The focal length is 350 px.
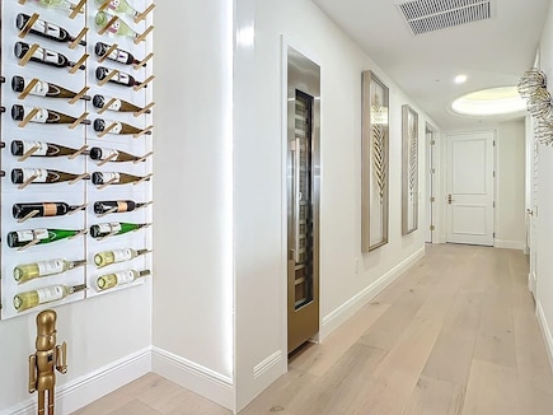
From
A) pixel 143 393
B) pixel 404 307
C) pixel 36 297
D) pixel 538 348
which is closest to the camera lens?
pixel 36 297

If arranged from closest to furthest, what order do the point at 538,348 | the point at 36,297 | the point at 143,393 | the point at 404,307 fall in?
the point at 36,297, the point at 143,393, the point at 538,348, the point at 404,307

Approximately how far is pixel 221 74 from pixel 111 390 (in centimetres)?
188

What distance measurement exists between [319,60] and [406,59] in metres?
1.51

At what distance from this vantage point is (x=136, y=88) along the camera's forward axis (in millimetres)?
2110

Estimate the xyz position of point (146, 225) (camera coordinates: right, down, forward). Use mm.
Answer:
(-811, 110, 2216)

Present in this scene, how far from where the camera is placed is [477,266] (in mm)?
5140

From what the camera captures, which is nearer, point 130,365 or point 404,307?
point 130,365

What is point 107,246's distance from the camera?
2036mm

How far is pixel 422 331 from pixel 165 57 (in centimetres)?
278

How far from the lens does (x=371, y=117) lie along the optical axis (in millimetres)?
3448

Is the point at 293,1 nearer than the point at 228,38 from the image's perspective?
No

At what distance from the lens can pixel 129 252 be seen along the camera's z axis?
6.88 feet

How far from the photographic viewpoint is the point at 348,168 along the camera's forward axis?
10.1 ft

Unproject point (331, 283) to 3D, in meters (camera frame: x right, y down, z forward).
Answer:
(0.45, 0.61, 2.82)

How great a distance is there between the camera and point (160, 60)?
7.04 ft

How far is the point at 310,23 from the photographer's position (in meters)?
2.50

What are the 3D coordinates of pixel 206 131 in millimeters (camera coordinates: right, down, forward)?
(-392, -432, 1952)

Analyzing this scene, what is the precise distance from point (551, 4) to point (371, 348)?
2.77 metres

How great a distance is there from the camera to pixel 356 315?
3.23 metres

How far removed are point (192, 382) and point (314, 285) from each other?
1.01 metres

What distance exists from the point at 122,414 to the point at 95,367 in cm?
30
